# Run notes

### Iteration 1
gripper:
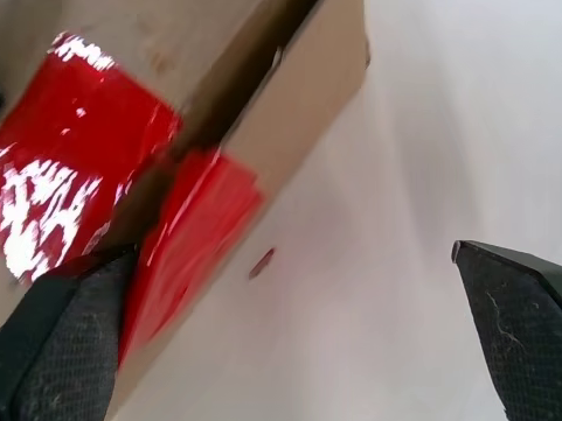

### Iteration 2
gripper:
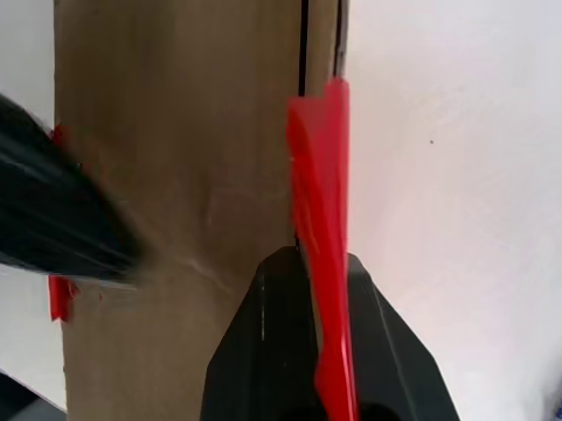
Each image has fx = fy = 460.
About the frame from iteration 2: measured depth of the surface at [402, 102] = 18 cm.
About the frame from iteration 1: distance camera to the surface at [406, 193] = 13 cm.
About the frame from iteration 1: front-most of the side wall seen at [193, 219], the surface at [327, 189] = The side wall seen at [193, 219].
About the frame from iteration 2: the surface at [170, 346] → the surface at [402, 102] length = 13 cm.
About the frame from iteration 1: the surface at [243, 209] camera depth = 12 cm.
